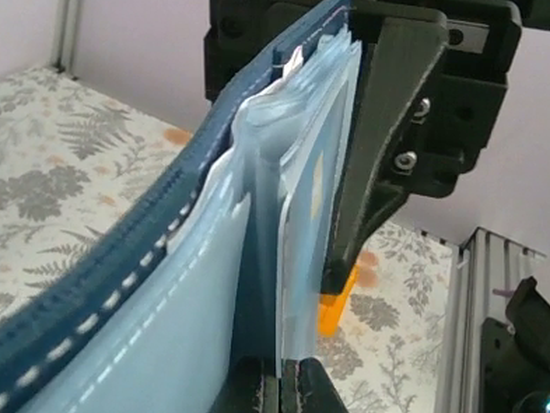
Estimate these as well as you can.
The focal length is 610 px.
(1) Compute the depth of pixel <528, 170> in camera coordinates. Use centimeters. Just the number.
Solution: 87.0
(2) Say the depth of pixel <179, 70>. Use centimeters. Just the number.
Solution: 95.4
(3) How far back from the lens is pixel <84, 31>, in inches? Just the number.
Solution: 38.2
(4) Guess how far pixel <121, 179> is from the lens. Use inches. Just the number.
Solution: 30.3
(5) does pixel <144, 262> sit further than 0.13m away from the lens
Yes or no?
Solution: no
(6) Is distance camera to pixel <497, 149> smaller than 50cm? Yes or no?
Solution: no
